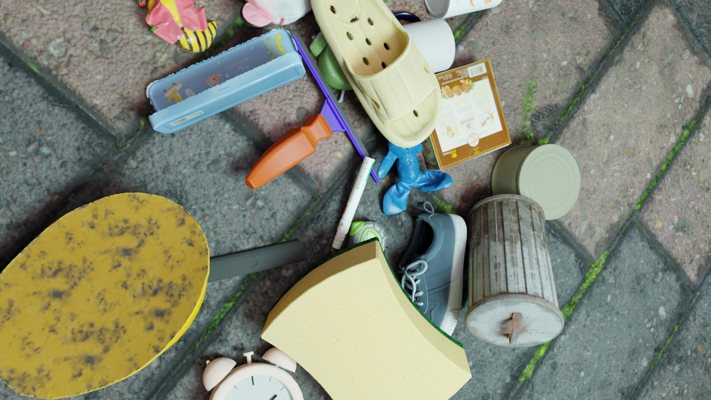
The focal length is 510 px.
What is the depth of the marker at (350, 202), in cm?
76.7
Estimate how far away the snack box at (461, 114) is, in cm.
82.2
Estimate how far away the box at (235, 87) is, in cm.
66.0
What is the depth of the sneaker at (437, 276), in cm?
79.0
